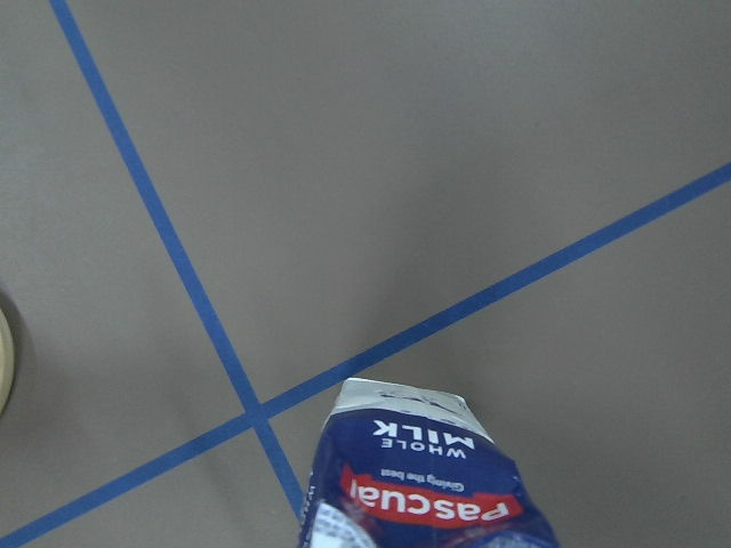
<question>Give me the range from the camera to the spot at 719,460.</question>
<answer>That's 31.5 cm.</answer>
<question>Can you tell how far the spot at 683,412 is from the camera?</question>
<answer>The camera is 31.8 cm from the spot at 683,412.</answer>
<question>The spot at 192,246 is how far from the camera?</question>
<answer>I'd estimate 33.0 cm.</answer>
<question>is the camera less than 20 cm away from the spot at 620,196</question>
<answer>No.</answer>
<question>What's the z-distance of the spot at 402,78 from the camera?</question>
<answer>Approximately 33.3 cm.</answer>
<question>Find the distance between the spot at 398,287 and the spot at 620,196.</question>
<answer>I get 14.7 cm.</answer>
